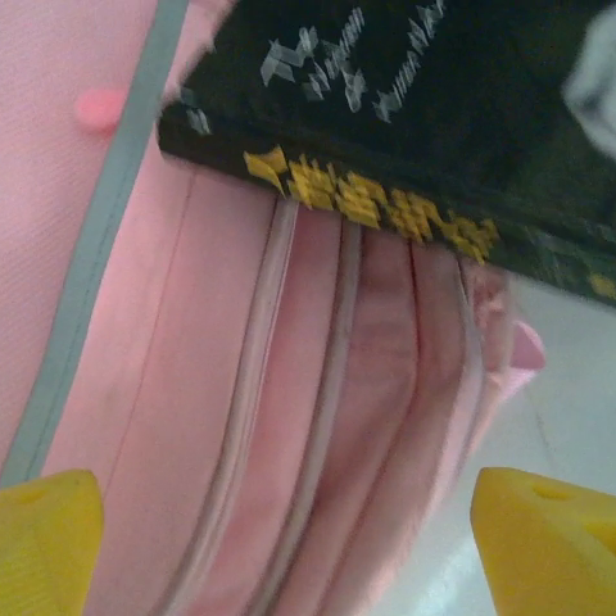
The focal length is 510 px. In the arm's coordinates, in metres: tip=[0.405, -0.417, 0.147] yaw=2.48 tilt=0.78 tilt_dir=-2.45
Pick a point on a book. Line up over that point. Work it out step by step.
Book: pixel (420, 118)
Spot straight below the gripper: (229, 472)
Offset right in the image ≈ 0.026 m
Offset up in the image ≈ 0.075 m
Image right, in the arm's axes = (cos(yaw), sin(yaw)) = (cos(2.48), sin(2.48)) = (-0.789, 0.614)
Image up, in the arm's axes = (-sin(yaw), cos(yaw)) = (-0.614, -0.789)
Move = offset right × image right + offset up × image up = 0.026 × (-0.789, 0.614) + 0.075 × (-0.614, -0.789) = (-0.067, -0.043) m
Target = tip + move = (0.405, -0.417) + (-0.067, -0.043) = (0.338, -0.460) m
Length of the move = √((-0.067)² + (-0.043)²) = 0.080 m
Already lined up (within 0.02 m)? 0.080 ≥ 0.02, so no
